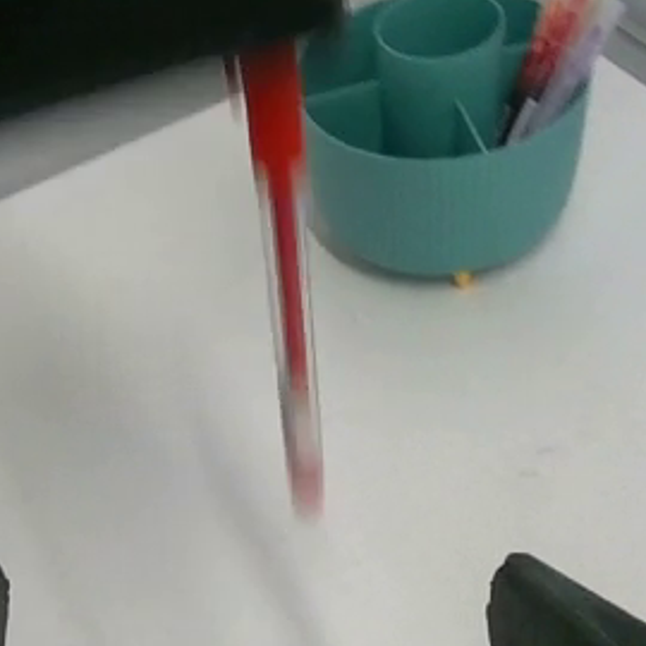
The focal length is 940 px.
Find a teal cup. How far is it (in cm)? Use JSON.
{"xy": [436, 34], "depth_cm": 47.8}
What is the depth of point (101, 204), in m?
0.60
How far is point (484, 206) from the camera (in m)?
0.45
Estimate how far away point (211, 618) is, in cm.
41.9
